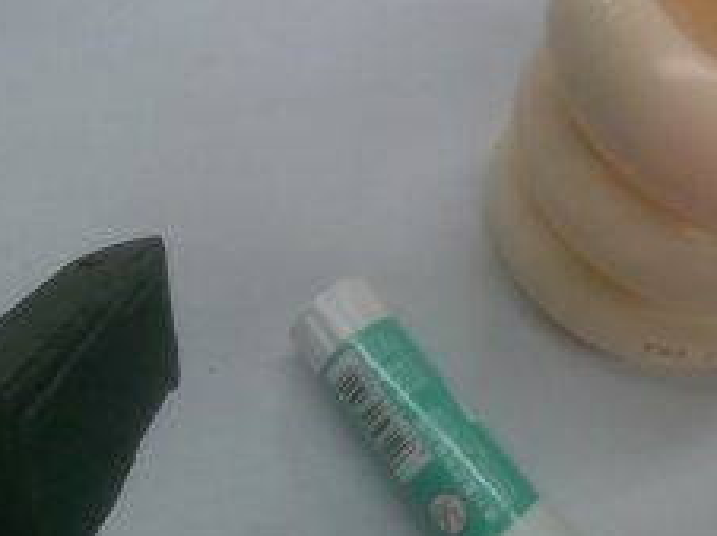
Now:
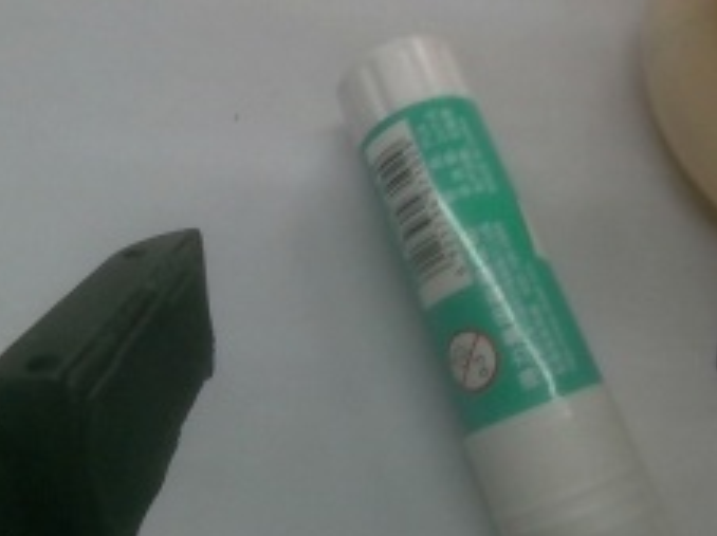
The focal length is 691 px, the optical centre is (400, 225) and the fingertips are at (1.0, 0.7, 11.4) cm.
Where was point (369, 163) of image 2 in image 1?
[330, 385]
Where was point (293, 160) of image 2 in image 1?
[265, 392]
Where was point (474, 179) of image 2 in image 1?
[411, 380]
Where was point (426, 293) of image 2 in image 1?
[401, 473]
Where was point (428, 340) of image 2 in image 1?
[408, 505]
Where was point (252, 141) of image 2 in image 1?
[229, 386]
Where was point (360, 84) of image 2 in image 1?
[307, 326]
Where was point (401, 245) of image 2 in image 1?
[373, 441]
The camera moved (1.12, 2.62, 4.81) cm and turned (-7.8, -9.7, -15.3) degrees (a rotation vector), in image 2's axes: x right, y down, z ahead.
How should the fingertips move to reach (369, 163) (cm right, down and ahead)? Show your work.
In image 1: (330, 385)
Lens distortion: small
Corrected for the turn = (330, 385) rotated by (7.8, 9.7, 15.3) degrees = (420, 280)
Disparity in y = 280 - 163 = 117 px
Pixels from centre = 280 - 225 = 55 px
Depth = (focal length × move down - pixels from centre × move ahead) / disparity = (691 × 2.62 - 55 × 4.81) / 117 = (1810.42 - 264.55) / 117 = 1545.87 / 117 = 13.2 cm
Right of the camera = (x - centre x) × depth / focal length = (369 - 400) × 13.2 / 691 = -0.6 cm
Down from the camera = (y - centre y) × depth / focal length = (163 - 225) × 13.2 / 691 = -1.2 cm
From the fingertips = (right, down, depth) - fingertips = (-0.6, -1.2, 13.2) - (1.0, 0.7, 11.4) = (-1.6, -1.9, 1.8) cm
Between the fingers? no
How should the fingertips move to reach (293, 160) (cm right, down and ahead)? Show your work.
In image 1: (265, 392)
Lens distortion: small
Corrected for the turn = (265, 392) rotated by (7.8, 9.7, 15.3) degrees = (359, 269)
Disparity in y = 269 - 160 = 109 px
Pixels from centre = 269 - 225 = 44 px
Depth = (focal length × move down - pixels from centre × move ahead) / disparity = (691 × 2.62 - 44 × 4.81) / 109 = (1810.42 - 211.64) / 109 = 1598.78 / 109 = 14.7 cm
Right of the camera = (x - centre x) × depth / focal length = (293 - 400) × 14.7 / 691 = -2.3 cm
Down from the camera = (y - centre y) × depth / focal length = (160 - 225) × 14.7 / 691 = -1.4 cm
From the fingertips = (right, down, depth) - fingertips = (-2.3, -1.4, 14.7) - (1.0, 0.7, 11.4) = (-3.3, -2.1, 3.3) cm
Between the fingers? no
